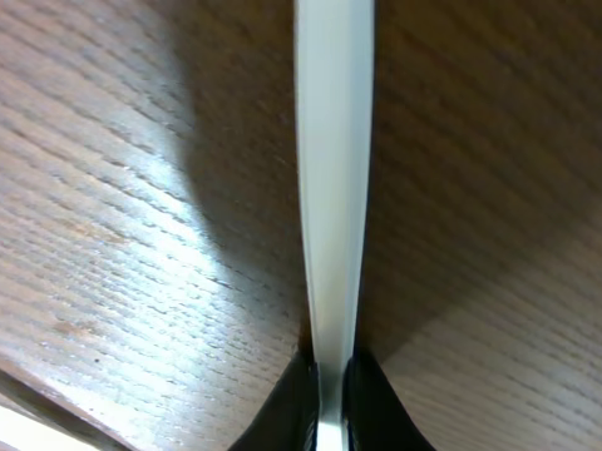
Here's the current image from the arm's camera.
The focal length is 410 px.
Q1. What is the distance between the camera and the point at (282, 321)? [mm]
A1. 92

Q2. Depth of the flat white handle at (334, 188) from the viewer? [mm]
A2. 68

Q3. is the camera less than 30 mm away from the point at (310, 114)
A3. No

